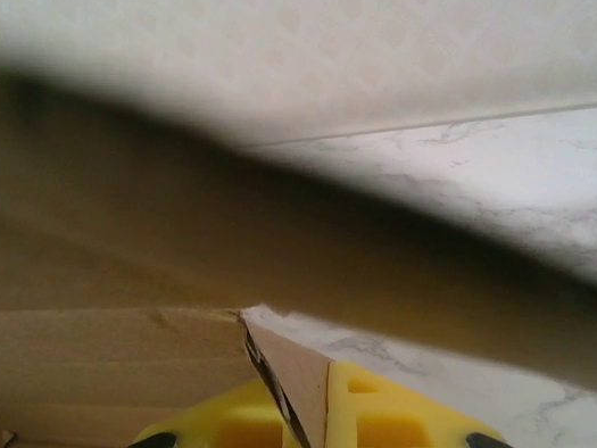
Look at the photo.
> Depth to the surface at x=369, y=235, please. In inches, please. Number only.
13.8
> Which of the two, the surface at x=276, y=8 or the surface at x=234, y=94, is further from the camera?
surface at x=234, y=94
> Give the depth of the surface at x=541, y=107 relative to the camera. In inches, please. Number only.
16.0
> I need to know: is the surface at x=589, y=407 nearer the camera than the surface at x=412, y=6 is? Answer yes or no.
yes
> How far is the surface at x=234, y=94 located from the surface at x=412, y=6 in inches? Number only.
8.8
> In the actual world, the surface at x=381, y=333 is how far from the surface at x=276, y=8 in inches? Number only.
12.7
